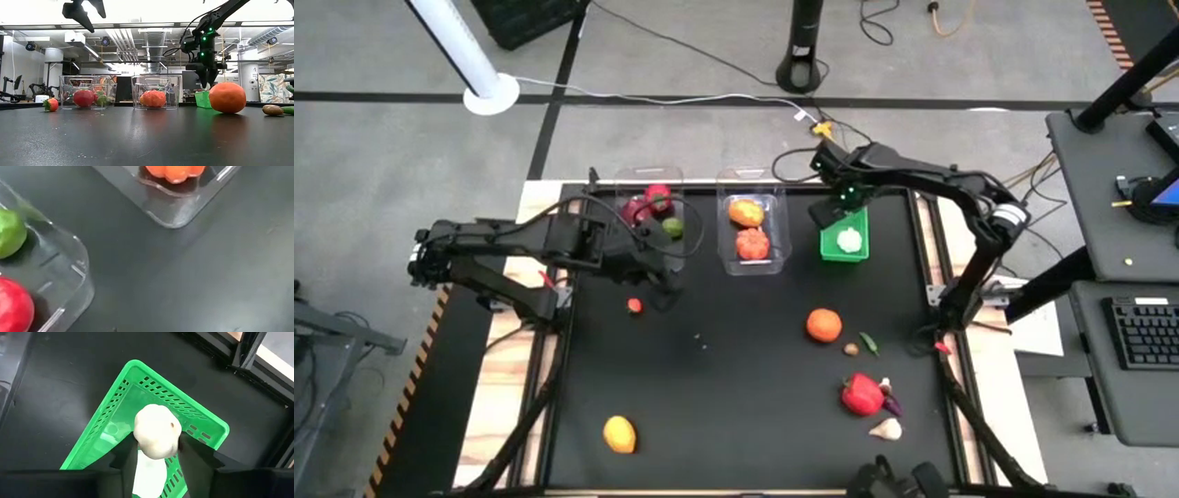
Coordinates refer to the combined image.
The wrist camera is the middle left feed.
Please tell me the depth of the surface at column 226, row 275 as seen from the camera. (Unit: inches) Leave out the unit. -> 13.9
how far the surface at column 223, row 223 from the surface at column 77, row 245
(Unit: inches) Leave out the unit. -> 6.8
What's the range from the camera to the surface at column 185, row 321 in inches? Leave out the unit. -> 13.2
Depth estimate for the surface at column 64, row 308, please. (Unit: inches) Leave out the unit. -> 12.7
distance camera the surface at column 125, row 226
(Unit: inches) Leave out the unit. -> 14.6
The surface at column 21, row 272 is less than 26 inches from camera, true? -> Yes.
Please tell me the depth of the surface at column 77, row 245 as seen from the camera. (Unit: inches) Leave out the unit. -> 14.3
